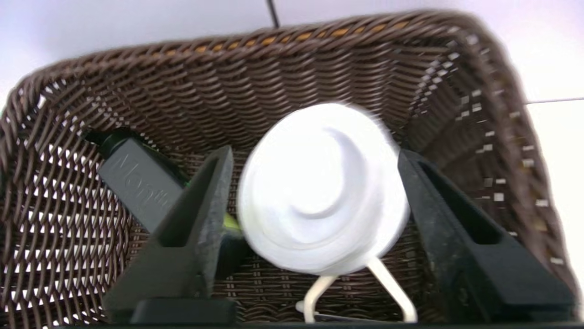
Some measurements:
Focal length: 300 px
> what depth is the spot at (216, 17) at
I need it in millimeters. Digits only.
166
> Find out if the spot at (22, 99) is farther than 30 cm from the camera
no
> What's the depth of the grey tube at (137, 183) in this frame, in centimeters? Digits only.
18.9
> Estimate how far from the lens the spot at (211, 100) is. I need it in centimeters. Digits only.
20.7
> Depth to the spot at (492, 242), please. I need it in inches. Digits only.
3.2
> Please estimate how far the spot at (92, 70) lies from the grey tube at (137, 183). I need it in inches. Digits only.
3.2
